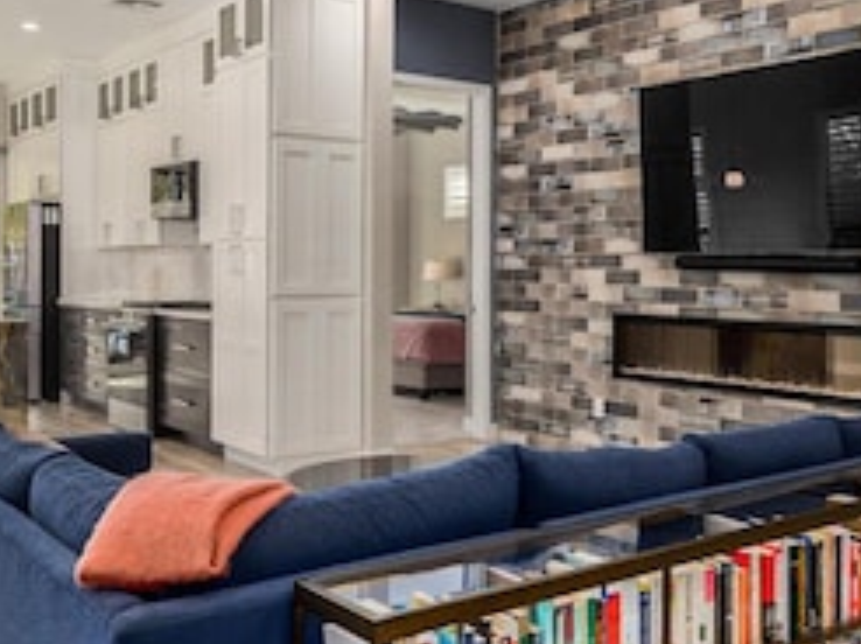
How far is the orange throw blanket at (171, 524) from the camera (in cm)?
176.1
